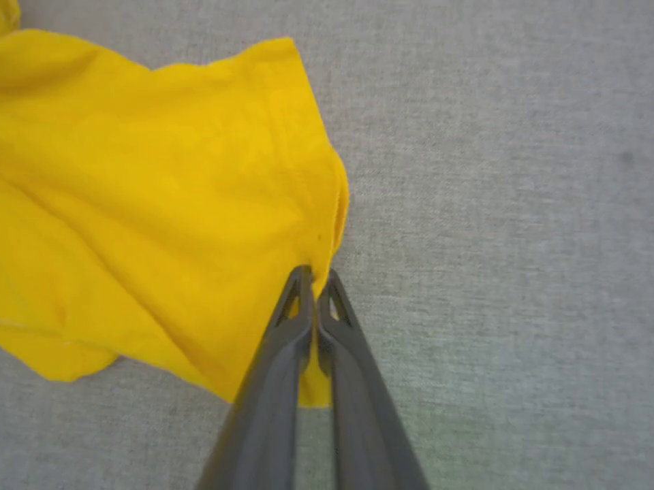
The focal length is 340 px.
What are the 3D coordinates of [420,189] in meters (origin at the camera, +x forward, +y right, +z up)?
(0.122, 0.033, 0.020)

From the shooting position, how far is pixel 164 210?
0.114m

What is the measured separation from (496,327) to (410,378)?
3.2 centimetres

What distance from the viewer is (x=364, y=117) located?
12.8cm

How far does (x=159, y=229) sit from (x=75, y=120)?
0.059m

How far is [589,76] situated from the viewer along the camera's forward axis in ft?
0.440

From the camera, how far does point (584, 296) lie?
11.4 cm

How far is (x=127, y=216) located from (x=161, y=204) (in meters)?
0.014

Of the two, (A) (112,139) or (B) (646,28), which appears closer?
(A) (112,139)

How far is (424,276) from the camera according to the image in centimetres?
11.5

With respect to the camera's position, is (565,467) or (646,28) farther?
(646,28)

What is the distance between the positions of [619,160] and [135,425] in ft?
0.636

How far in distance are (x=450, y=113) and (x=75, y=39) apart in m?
0.149

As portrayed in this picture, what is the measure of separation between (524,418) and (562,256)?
54mm

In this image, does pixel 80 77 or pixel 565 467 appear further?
pixel 80 77

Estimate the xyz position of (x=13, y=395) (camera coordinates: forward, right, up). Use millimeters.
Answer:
(109, -113, -55)

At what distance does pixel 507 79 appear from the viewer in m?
0.133

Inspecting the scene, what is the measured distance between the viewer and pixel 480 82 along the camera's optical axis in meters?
0.133

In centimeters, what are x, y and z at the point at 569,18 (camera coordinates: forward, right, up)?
(14.1, 10.0, 9.4)

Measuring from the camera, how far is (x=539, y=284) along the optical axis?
0.377 ft

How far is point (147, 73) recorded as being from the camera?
126 millimetres
